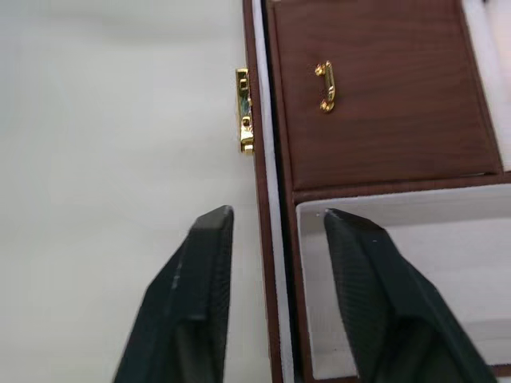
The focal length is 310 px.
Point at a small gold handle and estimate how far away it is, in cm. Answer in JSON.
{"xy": [323, 69], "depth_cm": 12.2}
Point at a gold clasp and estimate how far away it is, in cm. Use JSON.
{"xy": [242, 73], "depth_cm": 13.5}
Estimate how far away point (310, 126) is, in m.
0.12
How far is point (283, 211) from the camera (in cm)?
11.8
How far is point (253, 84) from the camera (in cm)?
13.0
